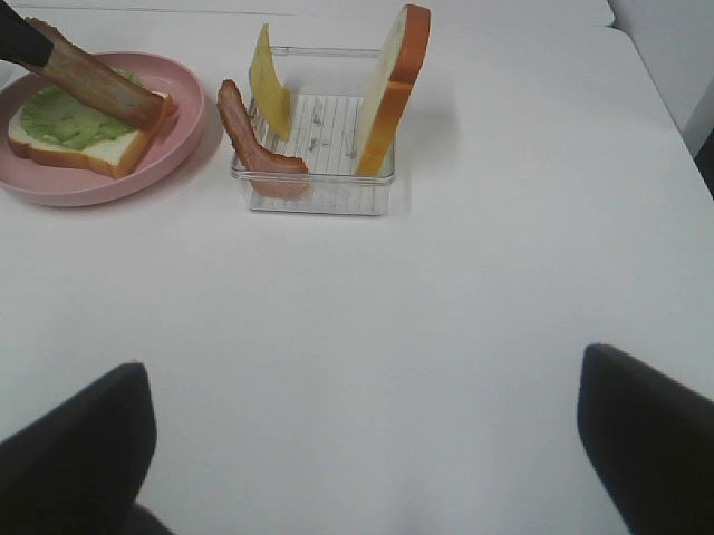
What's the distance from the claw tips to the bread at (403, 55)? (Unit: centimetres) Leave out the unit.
34.5
